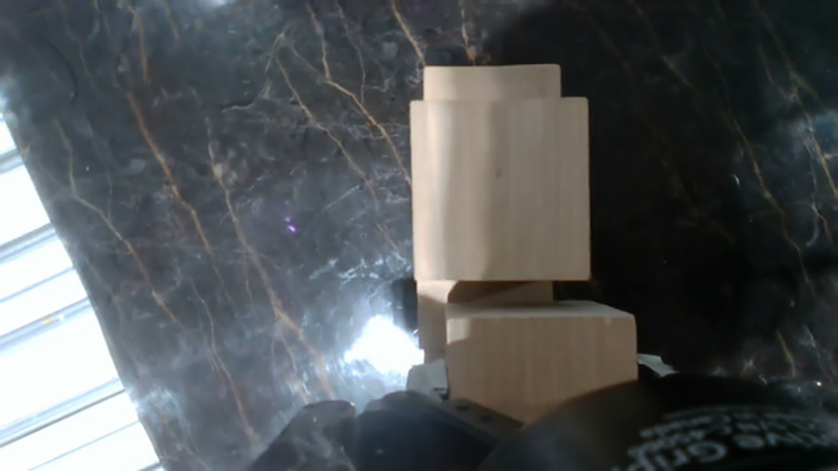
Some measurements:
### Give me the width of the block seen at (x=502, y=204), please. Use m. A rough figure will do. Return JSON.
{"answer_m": 0.06}

